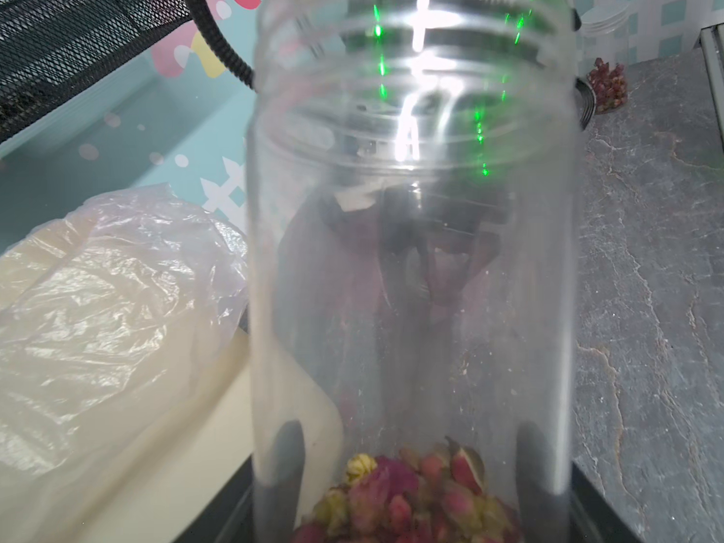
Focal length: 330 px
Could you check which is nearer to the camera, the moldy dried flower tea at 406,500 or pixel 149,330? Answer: The moldy dried flower tea at 406,500
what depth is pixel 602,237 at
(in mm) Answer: Around 318 millimeters
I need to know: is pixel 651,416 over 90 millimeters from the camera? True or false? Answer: True
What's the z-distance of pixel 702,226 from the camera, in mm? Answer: Around 269 millimeters
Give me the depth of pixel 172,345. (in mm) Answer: Around 175 millimeters
